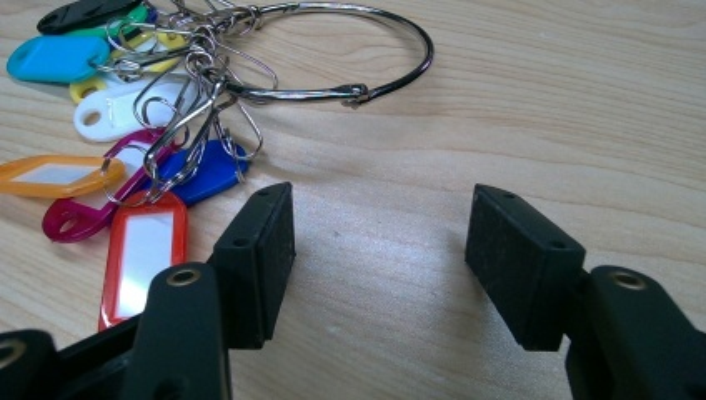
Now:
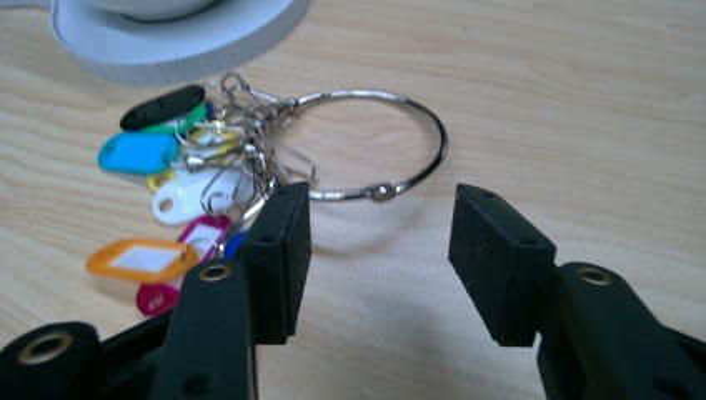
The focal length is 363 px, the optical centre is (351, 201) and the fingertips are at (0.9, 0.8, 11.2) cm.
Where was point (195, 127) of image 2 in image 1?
[132, 30]
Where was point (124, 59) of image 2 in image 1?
out of view
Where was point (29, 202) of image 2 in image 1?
out of view
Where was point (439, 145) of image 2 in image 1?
[423, 59]
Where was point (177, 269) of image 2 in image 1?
[95, 181]
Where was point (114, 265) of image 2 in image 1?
[14, 181]
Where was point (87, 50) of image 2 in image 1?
out of view
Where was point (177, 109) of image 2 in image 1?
[109, 8]
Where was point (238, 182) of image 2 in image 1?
[182, 91]
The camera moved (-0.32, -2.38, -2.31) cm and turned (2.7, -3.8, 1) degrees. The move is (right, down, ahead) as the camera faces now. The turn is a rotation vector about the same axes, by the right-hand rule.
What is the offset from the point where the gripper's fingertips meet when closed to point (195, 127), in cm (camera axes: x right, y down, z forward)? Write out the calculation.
In image 1: (132, 30)
Lens distortion: small
Without the rotation = (132, 30) rotated by (-2.7, 3.8, -1) degrees = (165, 60)
Parallax in y = 60 - 127 = -67 px
Pixels from centre = 60 - 201 = -141 px
Depth = (focal length × move down - pixels from centre × move ahead) / parallax = (363 × (-2.38) - (-141) × (-2.31)) / (-67) = (-863.94 - 325.71) / (-67) = -1189.65 / (-67) = 17.8 cm
Right of the camera = (x - centre x) × depth / focal length = (195 - 351) × 17.8 / 363 = -7.6 cm
Down from the camera = (y - centre y) × depth / focal length = (127 - 201) × 17.8 / 363 = -3.6 cm
Offset = (right, down, depth) - fingertips = (-7.6, -3.6, 17.8) - (0.9, 0.8, 11.2) = (-8.5, -4.4, 6.6) cm
Between the fingers? no
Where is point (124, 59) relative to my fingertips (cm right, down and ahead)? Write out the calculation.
In image 1: out of view, so can't triangulate
Depth ≈ 20.1 cm
Right of the camera ≈ -12.7 cm
Down from the camera ≈ -8.0 cm
Offset = (right, down, depth) - fingertips = (-12.7, -8.0, 20.1) - (0.9, 0.8, 11.2) = (-13.6, -8.8, 8.9) cm
Between the fingers? no
